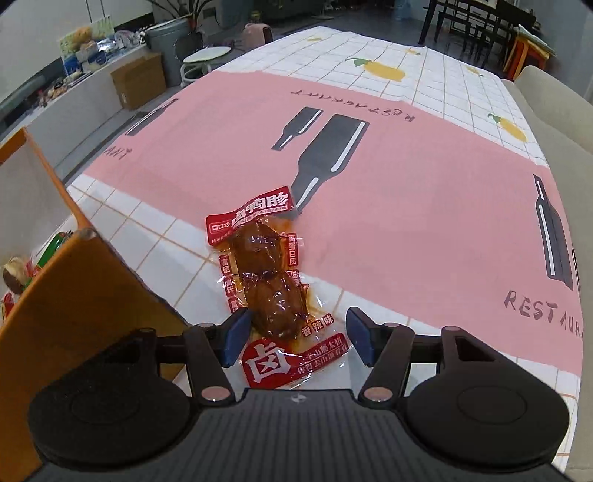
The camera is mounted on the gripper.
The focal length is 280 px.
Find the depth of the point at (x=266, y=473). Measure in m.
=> Measured from the camera, the point at (x=266, y=473) is 0.037 m away.
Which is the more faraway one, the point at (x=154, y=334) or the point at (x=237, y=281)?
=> In terms of distance to the camera, between the point at (x=154, y=334) and the point at (x=237, y=281) the larger belongs to the point at (x=237, y=281).
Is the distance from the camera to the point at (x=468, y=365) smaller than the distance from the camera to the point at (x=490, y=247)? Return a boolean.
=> True
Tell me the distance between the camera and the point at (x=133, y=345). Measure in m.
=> From the viewpoint of this photo, the point at (x=133, y=345) is 0.078 m away.
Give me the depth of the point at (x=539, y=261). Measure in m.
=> The point at (x=539, y=261) has a depth from the camera of 0.195 m.
